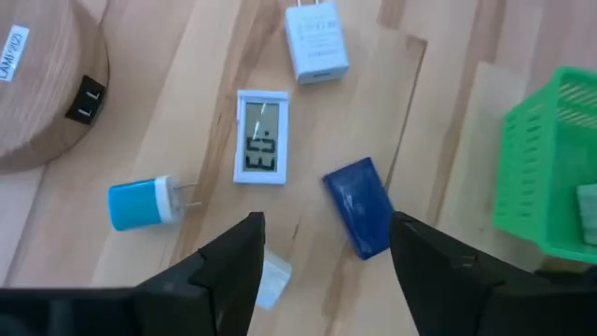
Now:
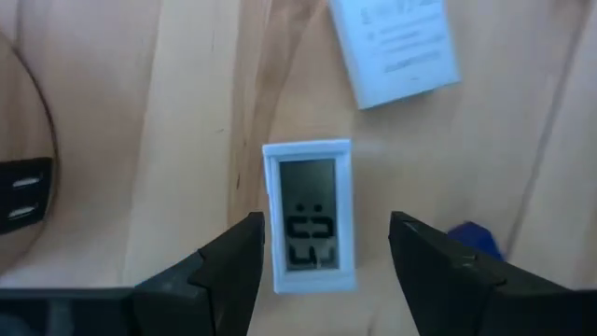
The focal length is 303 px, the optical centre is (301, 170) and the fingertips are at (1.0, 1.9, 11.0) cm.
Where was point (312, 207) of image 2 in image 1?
[263, 133]
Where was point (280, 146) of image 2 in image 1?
[248, 91]
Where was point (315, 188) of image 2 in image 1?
[266, 121]
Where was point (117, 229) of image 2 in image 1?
[135, 138]
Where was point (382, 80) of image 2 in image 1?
[307, 60]
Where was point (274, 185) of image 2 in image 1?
[242, 116]
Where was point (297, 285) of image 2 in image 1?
[248, 178]
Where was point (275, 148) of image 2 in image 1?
[245, 93]
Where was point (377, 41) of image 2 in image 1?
[305, 41]
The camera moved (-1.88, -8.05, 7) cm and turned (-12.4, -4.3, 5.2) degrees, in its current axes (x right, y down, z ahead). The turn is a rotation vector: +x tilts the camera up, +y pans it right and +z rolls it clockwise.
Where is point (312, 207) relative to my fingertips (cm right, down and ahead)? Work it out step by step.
In image 1: (263, 133)
Lens distortion: small
Without the rotation = (263, 133) rotated by (12.4, 4.3, -5.2) degrees = (278, 67)
Parallax in y = 67 - 207 = -140 px
Pixels from centre = 67 - 170 = -103 px
Depth = (focal length × move down - pixels from centre × move ahead) / parallax = (303 × (-8.05) - (-103) × 7) / (-140) = (-2439.15 - (-721)) / (-140) = -1718.15 / (-140) = 12.3 cm
Right of the camera = (x - centre x) × depth / focal length = (312 - 301) × 12.3 / 303 = 0.4 cm
Down from the camera = (y - centre y) × depth / focal length = (207 - 170) × 12.3 / 303 = 1.5 cm
From the fingertips = (right, down, depth) - fingertips = (0.4, 1.5, 12.3) - (1.0, 1.9, 11.0) = (-0.6, -0.4, 1.3) cm
If I closed now, would that point be between the fingertips? maybe
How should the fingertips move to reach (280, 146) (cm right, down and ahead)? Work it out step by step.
In image 1: (248, 91)
Lens distortion: small
Without the rotation = (248, 91) rotated by (12.4, 4.3, -5.2) degrees = (257, 22)
Parallax in y = 22 - 146 = -124 px
Pixels from centre = 22 - 170 = -148 px
Depth = (focal length × move down - pixels from centre × move ahead) / parallax = (303 × (-8.05) - (-148) × 7) / (-124) = (-2439.15 - (-1036)) / (-124) = -1403.15 / (-124) = 11.3 cm
Right of the camera = (x - centre x) × depth / focal length = (280 - 301) × 11.3 / 303 = -0.8 cm
Down from the camera = (y - centre y) × depth / focal length = (146 - 170) × 11.3 / 303 = -0.9 cm
From the fingertips = (right, down, depth) - fingertips = (-0.8, -0.9, 11.3) - (1.0, 1.9, 11.0) = (-1.8, -2.8, 0.3) cm
If I closed now, would that point be between the fingertips? no
